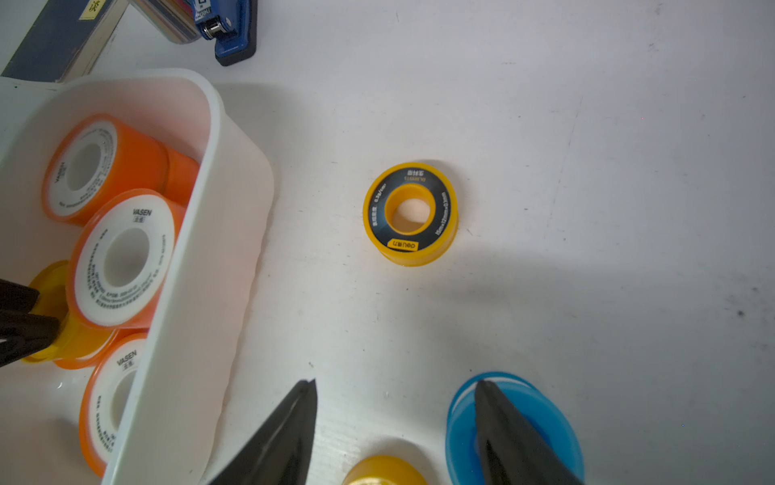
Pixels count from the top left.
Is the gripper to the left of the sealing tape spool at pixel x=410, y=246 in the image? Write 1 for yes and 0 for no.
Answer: 1
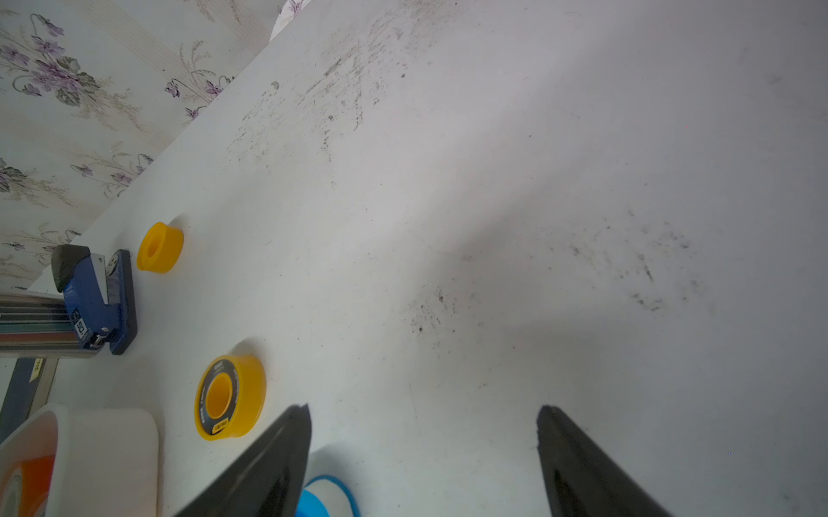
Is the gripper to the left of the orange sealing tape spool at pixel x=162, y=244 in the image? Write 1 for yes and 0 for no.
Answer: 0
